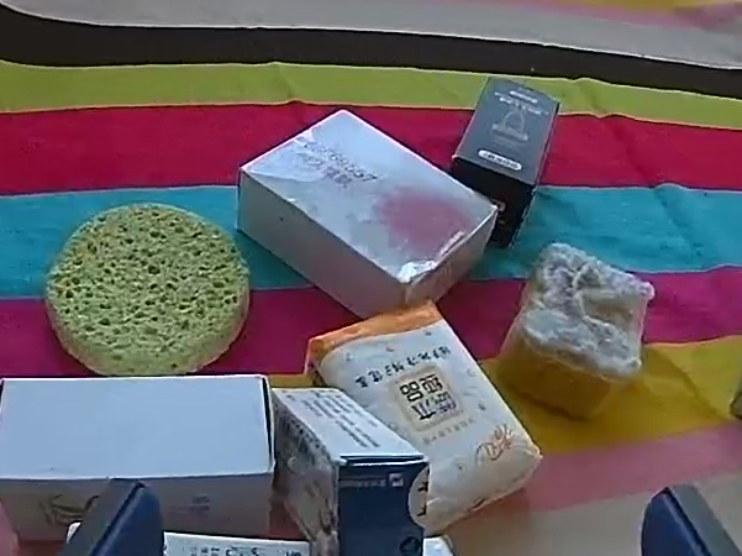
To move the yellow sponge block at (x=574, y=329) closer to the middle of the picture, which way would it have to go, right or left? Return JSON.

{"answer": "left"}

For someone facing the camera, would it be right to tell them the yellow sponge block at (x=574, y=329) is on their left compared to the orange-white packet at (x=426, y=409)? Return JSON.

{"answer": "yes"}

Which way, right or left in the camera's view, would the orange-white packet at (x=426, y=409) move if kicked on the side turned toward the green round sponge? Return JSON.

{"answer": "right"}

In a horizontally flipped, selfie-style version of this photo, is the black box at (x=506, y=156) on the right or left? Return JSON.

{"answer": "left"}

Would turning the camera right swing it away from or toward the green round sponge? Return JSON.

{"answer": "away from"}

